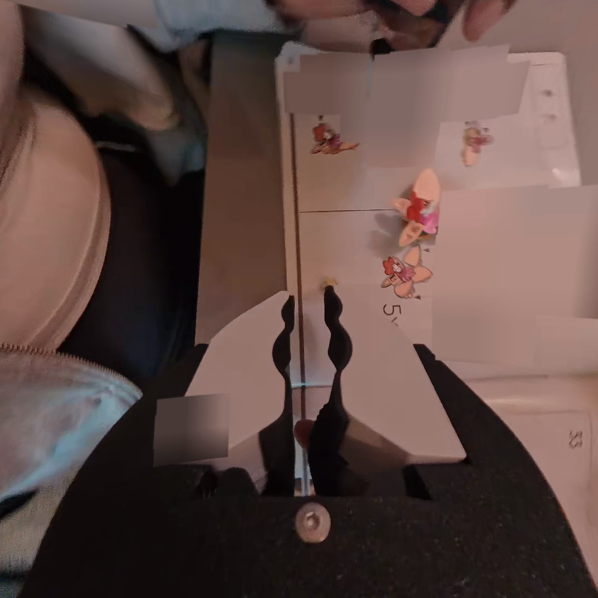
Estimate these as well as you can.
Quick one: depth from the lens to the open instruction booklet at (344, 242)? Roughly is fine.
17 cm.
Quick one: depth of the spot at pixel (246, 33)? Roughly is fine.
20 cm.
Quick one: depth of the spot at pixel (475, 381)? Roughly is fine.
15 cm.
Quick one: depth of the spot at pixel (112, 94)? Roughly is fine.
24 cm.
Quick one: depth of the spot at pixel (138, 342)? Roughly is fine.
24 cm.
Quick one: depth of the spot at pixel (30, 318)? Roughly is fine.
18 cm.
